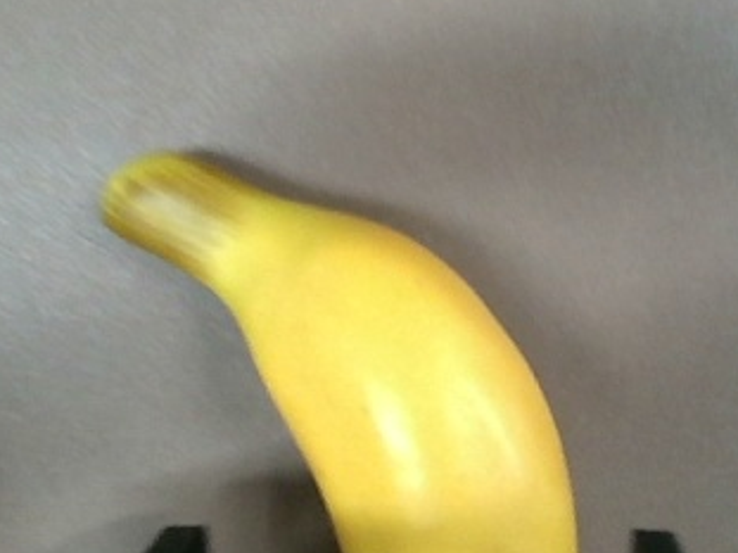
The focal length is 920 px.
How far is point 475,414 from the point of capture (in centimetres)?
13.7

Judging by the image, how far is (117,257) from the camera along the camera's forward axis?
6.73 inches

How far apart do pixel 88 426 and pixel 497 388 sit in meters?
0.080

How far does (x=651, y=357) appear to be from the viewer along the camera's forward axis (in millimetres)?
167

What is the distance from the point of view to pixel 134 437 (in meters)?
0.175

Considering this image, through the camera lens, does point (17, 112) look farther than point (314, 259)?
Yes

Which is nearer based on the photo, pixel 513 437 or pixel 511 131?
pixel 513 437

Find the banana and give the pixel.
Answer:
[409,430]

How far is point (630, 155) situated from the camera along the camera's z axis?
16.2 cm

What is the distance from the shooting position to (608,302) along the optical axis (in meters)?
0.166

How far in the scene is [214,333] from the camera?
17.2 centimetres

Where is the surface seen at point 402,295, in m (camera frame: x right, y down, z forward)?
(0.005, 0.003, 0.141)

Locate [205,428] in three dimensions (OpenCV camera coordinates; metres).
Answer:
(-0.030, 0.028, 0.174)

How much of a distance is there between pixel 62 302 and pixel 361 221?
5.8cm

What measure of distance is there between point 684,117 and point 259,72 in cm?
7.7

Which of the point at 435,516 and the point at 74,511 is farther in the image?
the point at 74,511

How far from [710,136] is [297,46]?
7.6cm

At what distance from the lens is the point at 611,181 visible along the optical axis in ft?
0.536
